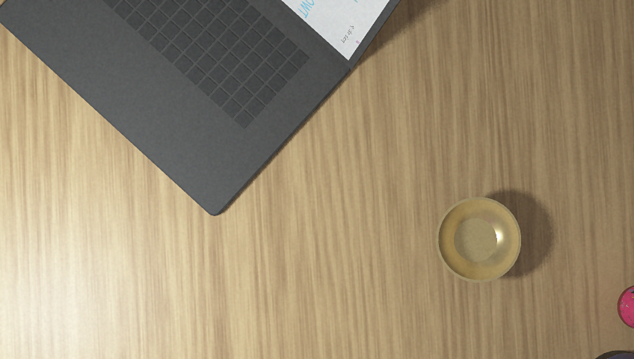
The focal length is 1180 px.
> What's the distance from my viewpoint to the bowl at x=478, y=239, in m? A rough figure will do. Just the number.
1.4
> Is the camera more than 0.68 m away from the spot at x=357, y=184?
yes
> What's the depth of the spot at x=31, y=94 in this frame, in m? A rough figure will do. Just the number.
1.4
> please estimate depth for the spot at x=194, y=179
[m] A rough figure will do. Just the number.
1.4
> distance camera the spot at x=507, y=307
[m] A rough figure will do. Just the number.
1.4
